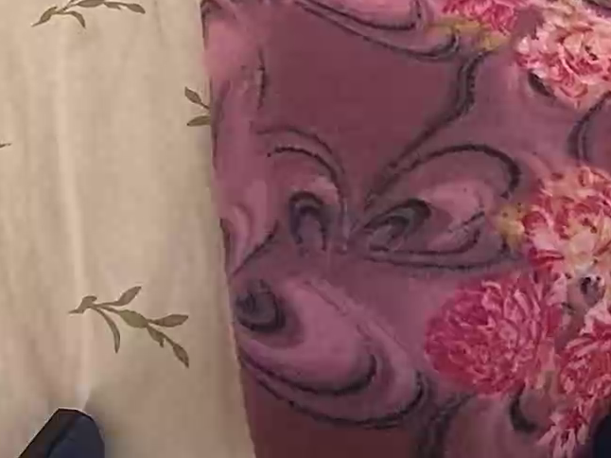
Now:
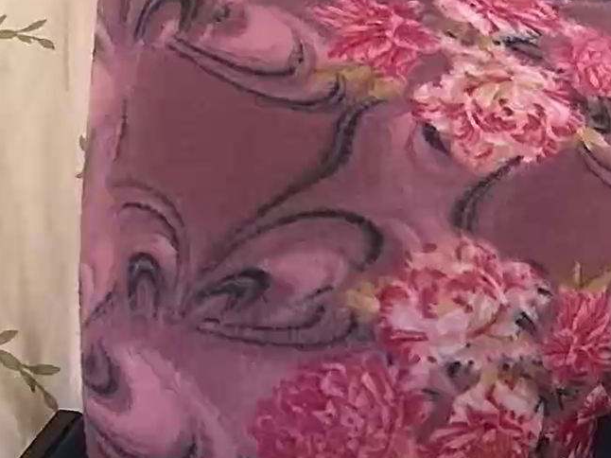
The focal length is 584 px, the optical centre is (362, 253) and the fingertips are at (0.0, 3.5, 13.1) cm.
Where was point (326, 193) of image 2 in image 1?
[463, 130]
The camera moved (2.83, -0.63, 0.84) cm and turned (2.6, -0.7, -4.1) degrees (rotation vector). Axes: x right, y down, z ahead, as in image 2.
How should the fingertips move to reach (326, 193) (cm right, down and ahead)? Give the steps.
In image 1: (463, 130)
Lens distortion: small
With the camera's turn undone = (463, 130) rotated by (-2.6, 0.7, 4.1) degrees = (477, 165)
Parallax in x = 477 - 326 = 151 px
Pixels from centre = 477 - 362 = 115 px
Depth = (focal length × move right - pixels from centre × move ahead) / parallax = (584 × 2.83 - 115 × 0.84) / 151 = (1652.72 - 96.6) / 151 = 1556.12 / 151 = 10.3 cm
Right of the camera = (x - centre x) × depth / focal length = (326 - 362) × 10.3 / 584 = -0.6 cm
Down from the camera = (y - centre y) × depth / focal length = (193 - 253) × 10.3 / 584 = -1.1 cm
From the fingertips = (right, down, depth) - fingertips = (-0.6, -1.1, 10.3) - (0.0, 3.5, 13.1) = (-0.6, -4.6, -2.8) cm
Would the fingertips close on that exact spot? no
